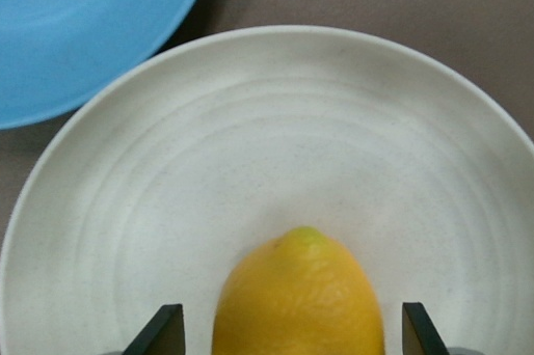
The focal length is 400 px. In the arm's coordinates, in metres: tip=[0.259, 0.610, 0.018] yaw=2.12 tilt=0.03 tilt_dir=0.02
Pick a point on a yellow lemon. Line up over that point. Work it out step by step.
Yellow lemon: pixel (299, 327)
Going straight down, the gripper lands at: (293, 312)
Offset right in the picture ≈ 0.005 m
Offset up in the picture ≈ 0.016 m, ignoring height (the point only appears below the landing spot because of the viewpoint)
Picture right, in the arm's axes = (cos(yaw), sin(yaw)) = (cos(2.12), sin(2.12)) = (-0.522, 0.853)
Picture up, in the arm's axes = (-sin(yaw), cos(yaw)) = (-0.853, -0.522)
Move = offset right × picture right + offset up × picture up = 0.005 × (-0.522, 0.853) + 0.016 × (-0.853, -0.522) = (-0.016, -0.004) m
Goal = tip + move = (0.259, 0.610) + (-0.016, -0.004) = (0.243, 0.606) m
Length of the move = √((-0.016)² + (-0.004)²) = 0.016 m
Already lined up (within 0.02 m)? 0.016 < 0.02, so yes
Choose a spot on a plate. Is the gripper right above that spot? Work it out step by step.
Plate: pixel (400, 143)
Going straight down, the gripper lands at: (293, 312)
Offset right in the picture ≈ 0.045 m
Offset up in the picture ≈ 0.069 m
Picture right, in the arm's axes = (cos(yaw), sin(yaw)) = (cos(2.12), sin(2.12)) = (-0.522, 0.853)
Picture up, in the arm's axes = (-sin(yaw), cos(yaw)) = (-0.853, -0.522)
Move = offset right × picture right + offset up × picture up = 0.045 × (-0.522, 0.853) + 0.069 × (-0.853, -0.522) = (-0.082, 0.002) m
Goal = tip + move = (0.259, 0.610) + (-0.082, 0.002) = (0.177, 0.612) m
Length of the move = √((-0.082)² + 0.002²) = 0.082 m
Lined up (within 0.02 m)? 0.082 ≥ 0.02, so no
